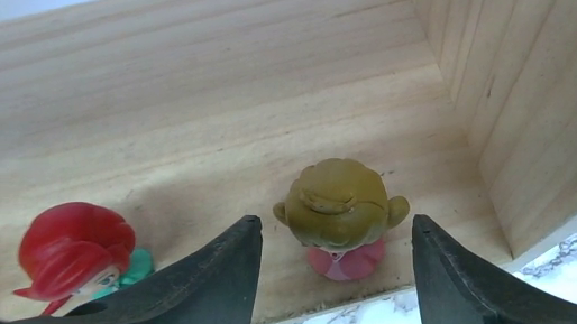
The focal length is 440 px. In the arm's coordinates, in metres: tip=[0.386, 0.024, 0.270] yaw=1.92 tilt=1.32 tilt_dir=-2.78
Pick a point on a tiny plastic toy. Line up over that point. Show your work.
Tiny plastic toy: at (336, 210)
Going straight down, the gripper lands at: (335, 226)
Offset right in the image ≈ 0.002 m
Offset up in the image ≈ 0.002 m
Image right, in the arm's axes = (cos(yaw), sin(yaw)) = (cos(1.92), sin(1.92)) = (-0.342, 0.940)
Image up, in the arm's axes = (-sin(yaw), cos(yaw)) = (-0.940, -0.342)
Move = offset right * image right + offset up * image up = 0.002 * (-0.342, 0.940) + 0.002 * (-0.940, -0.342) = (-0.003, 0.001) m
Target = tip + move = (0.386, 0.024) + (-0.003, 0.001) = (0.383, 0.025) m
Length of the move = sqrt((-0.003)^2 + 0.001^2) = 0.003 m
Lined up to begin with (within 0.02 m)? 0.003 < 0.02, so yes
